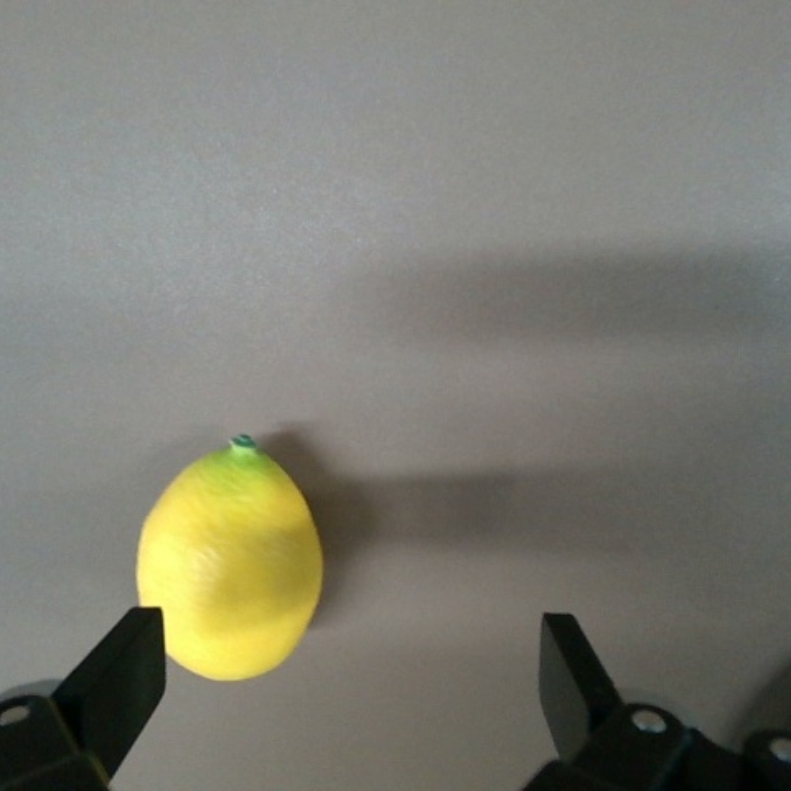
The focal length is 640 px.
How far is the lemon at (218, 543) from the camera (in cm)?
21.4
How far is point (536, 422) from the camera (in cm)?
24.7
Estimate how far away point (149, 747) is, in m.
0.292
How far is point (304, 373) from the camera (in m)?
0.250
